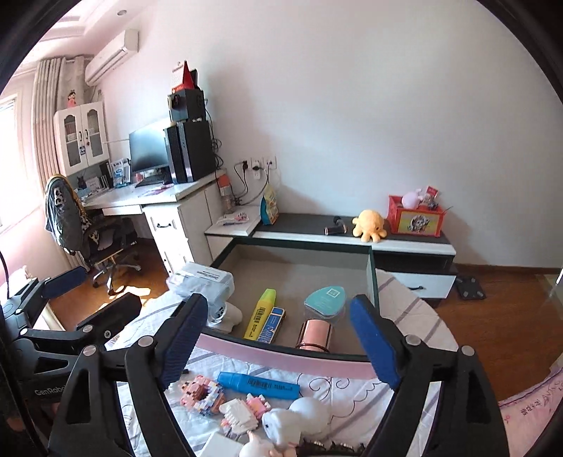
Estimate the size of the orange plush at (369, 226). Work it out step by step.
Actual size ≈ 15.3 cm
Edges: (369, 209), (369, 239)
Size in the image = 239 - 209 = 30 px
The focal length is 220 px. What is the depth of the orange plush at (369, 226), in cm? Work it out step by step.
Distance = focal length * actual size / size in the image = 220 * 15.3 / 30 = 112.2 cm
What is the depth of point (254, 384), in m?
0.22
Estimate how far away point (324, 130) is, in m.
1.14
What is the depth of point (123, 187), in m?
1.60
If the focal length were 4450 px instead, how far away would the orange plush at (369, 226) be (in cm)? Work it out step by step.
Distance = focal length * actual size / size in the image = 4450 * 15.3 / 30 = 2269.5 cm
